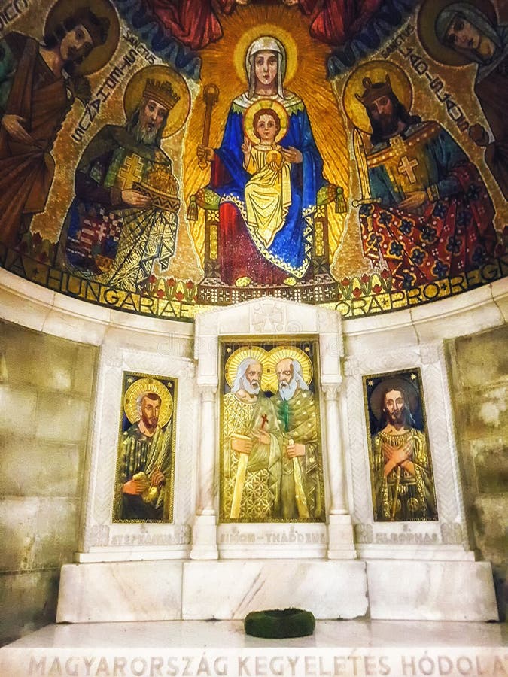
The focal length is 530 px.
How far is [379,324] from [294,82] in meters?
3.92

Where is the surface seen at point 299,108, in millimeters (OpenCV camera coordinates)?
(703, -3579, 8250)

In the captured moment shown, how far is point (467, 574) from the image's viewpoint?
654 cm

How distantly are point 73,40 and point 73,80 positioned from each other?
47 centimetres

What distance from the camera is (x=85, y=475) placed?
7246mm

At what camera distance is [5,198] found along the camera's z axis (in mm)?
6793

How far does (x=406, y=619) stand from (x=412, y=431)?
2.39m

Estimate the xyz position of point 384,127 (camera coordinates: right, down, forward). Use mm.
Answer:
(1944, -3152, 7914)

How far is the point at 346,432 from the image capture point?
7.89 meters

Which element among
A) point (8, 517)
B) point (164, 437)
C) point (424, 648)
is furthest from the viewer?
point (164, 437)

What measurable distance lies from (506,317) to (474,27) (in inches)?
146

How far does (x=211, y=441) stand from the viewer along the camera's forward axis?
7816 millimetres

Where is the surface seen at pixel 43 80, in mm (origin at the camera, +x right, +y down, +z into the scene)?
(-2668, -3264, 6711)

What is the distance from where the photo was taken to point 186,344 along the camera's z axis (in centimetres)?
841

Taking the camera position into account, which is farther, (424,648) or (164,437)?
(164,437)

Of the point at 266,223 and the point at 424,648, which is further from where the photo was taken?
the point at 266,223

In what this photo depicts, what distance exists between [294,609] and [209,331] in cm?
405

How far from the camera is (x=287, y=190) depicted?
8.59 meters

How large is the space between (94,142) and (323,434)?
17.7ft

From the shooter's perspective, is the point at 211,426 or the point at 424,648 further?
the point at 211,426

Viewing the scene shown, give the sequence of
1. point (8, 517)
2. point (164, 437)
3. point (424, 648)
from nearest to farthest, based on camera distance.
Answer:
point (424, 648) → point (8, 517) → point (164, 437)

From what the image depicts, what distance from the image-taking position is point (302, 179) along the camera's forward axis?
8539 mm

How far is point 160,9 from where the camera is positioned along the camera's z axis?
7.23 metres
